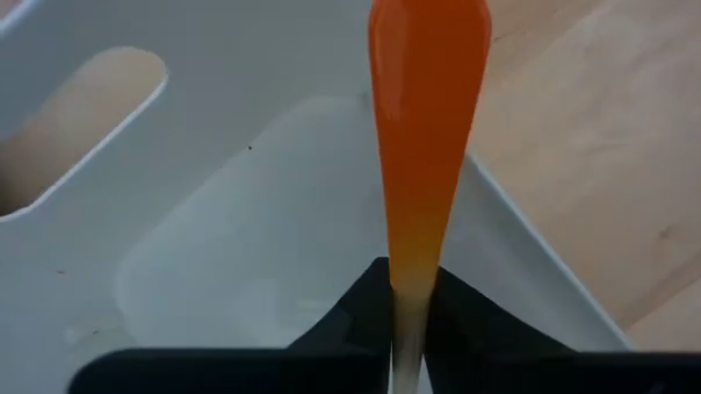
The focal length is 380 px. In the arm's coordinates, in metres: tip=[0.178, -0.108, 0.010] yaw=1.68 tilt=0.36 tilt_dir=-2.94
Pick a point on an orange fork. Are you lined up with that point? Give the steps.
Orange fork: pixel (426, 105)
Going straight down, the gripper lands at: (405, 267)
Error right in the image ≈ 0.001 m
Error up in the image ≈ 0.039 m
Image right, in the arm's axes = (cos(yaw), sin(yaw)) = (cos(1.68), sin(1.68)) = (-0.109, 0.994)
Image up, in the arm's axes = (-sin(yaw), cos(yaw)) = (-0.994, -0.109)
Move = error right × image right + error up × image up = 0.001 × (-0.109, 0.994) + 0.039 × (-0.994, -0.109) = (-0.039, -0.003) m
Target = tip + move = (0.178, -0.108) + (-0.039, -0.003) = (0.139, -0.111) m
Distance to move = √((-0.039)² + (-0.003)²) = 0.039 m
Lined up (within 0.02 m)? 0.039 ≥ 0.02, so no
